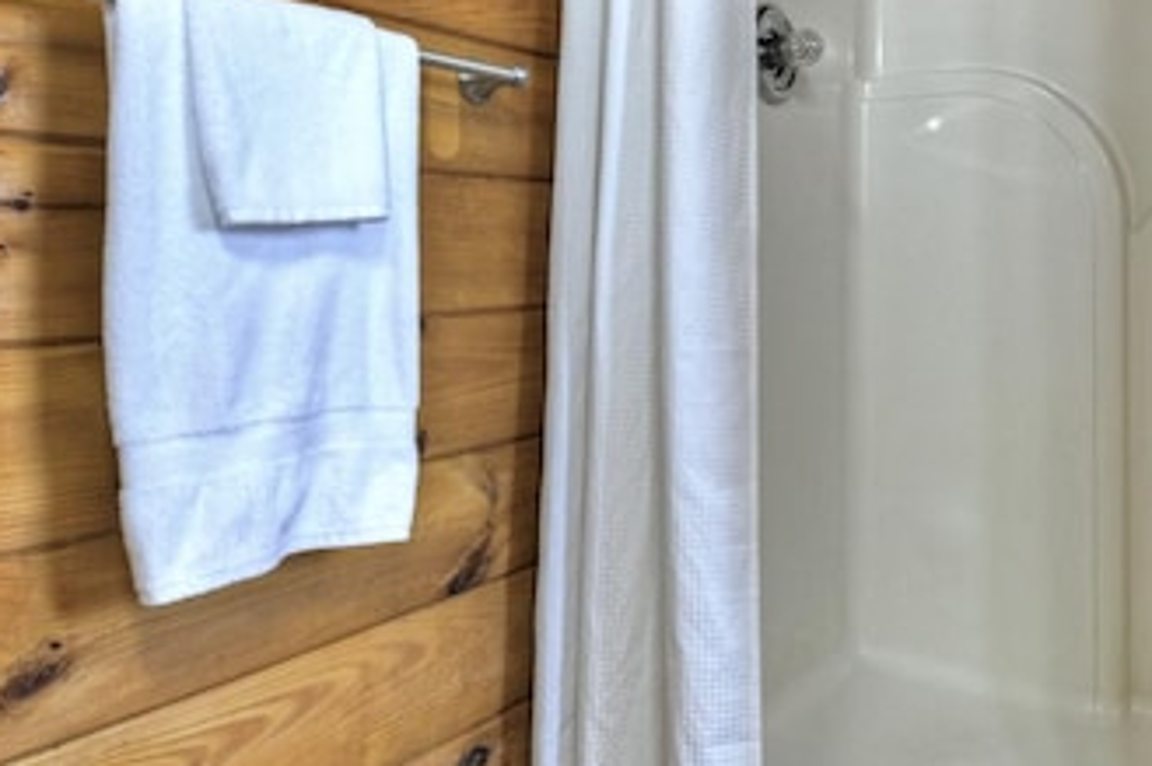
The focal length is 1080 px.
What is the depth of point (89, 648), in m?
1.12
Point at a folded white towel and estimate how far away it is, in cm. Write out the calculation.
Position in the image: (250, 316)
Edges: (222, 1), (271, 568)
Size in the image = sqrt((271 - 222)**2 + (568 - 1)**2) = 569 px
True size ~ 60.0 cm
Distance from the camera = focal length * true size / size in the image = 1080 * 60.0 / 569 = 113.9 cm
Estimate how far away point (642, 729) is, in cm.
154.9
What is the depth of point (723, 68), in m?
1.54
